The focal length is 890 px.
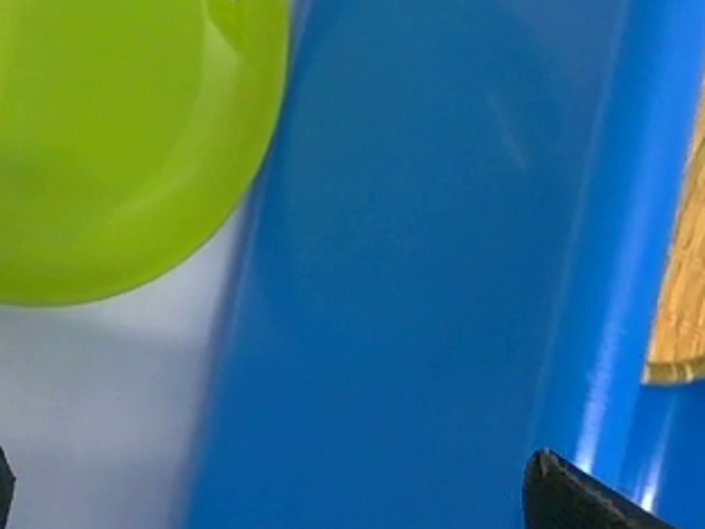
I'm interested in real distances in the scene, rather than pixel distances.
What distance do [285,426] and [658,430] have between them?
1.043 feet

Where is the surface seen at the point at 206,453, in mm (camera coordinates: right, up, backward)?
(-44, -57, -260)

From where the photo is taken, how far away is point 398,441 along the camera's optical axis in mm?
194

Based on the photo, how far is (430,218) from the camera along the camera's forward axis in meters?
0.207

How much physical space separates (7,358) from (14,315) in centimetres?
1.1

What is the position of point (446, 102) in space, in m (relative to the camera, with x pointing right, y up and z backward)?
(0.022, 0.037, -0.215)

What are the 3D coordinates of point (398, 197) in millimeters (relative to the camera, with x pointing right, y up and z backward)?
(11, 16, -219)

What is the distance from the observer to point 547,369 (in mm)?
163

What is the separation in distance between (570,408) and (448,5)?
0.111 m

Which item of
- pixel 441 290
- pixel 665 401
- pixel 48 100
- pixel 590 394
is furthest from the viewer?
pixel 665 401

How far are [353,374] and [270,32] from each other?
0.358 feet

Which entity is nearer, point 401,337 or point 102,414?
point 401,337

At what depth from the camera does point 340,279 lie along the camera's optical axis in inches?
9.03

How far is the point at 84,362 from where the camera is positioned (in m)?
0.243

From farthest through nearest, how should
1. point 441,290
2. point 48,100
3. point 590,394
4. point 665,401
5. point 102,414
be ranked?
point 665,401 > point 102,414 > point 48,100 > point 441,290 > point 590,394

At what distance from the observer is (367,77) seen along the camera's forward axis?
0.805 ft

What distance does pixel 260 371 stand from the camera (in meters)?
0.247

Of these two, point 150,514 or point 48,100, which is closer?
point 48,100

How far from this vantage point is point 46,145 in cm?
22.6

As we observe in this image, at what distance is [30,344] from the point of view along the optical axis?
9.08 inches

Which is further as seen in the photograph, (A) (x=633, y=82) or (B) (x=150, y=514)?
(B) (x=150, y=514)

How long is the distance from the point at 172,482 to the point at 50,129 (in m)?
0.111

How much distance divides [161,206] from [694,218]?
0.235 metres
